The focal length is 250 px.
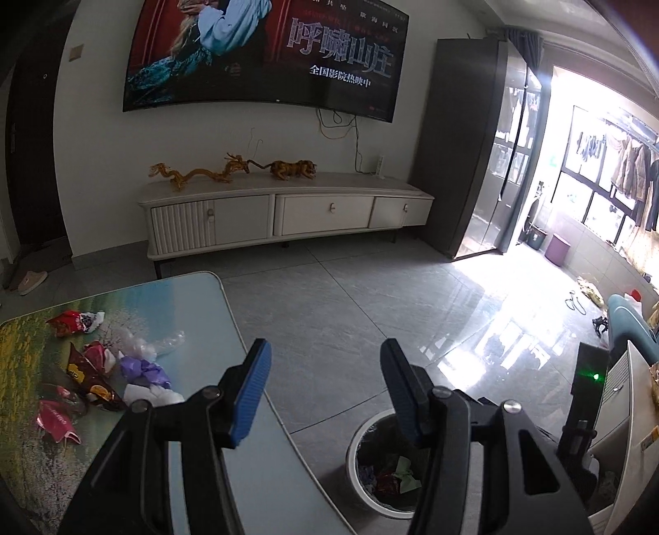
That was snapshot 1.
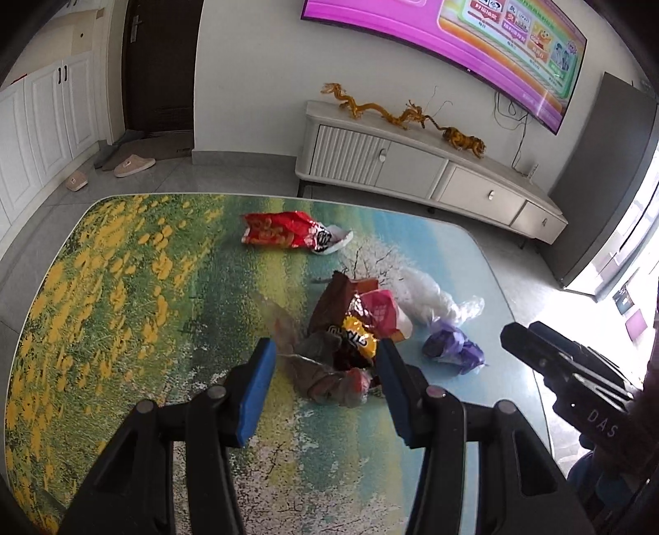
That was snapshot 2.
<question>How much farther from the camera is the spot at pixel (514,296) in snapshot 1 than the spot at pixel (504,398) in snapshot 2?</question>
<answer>1280mm.</answer>
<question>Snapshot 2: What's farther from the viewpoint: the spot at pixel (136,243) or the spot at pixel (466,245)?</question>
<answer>The spot at pixel (466,245).</answer>
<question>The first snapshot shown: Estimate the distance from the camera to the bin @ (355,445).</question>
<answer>391mm.</answer>
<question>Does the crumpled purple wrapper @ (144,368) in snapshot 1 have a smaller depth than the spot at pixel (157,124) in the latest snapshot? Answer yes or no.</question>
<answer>Yes.</answer>
